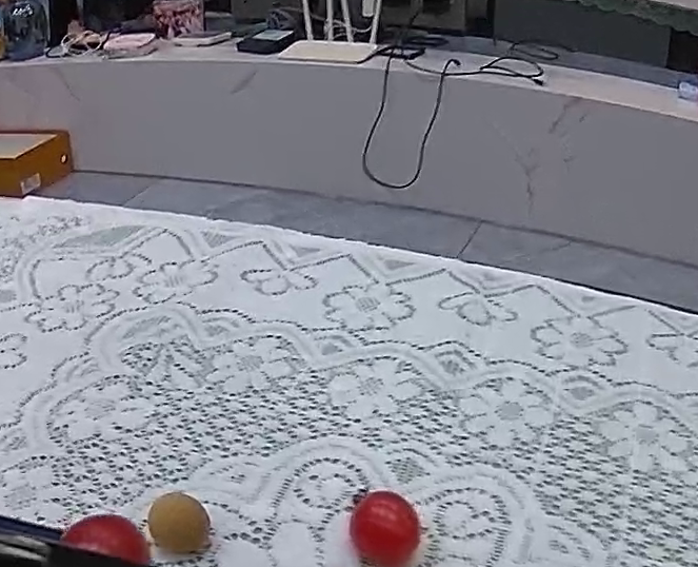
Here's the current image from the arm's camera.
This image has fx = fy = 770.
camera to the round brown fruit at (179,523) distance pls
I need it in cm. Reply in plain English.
The camera is separated from the round brown fruit at (179,523) by 32.5 cm.
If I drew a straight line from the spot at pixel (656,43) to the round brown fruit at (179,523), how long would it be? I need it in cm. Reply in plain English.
The direct distance between the spot at pixel (656,43) and the round brown fruit at (179,523) works out to 166.9 cm.
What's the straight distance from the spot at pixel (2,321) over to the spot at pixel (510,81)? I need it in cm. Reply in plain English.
Going straight from the spot at pixel (2,321) to the spot at pixel (510,81) covers 124.4 cm.
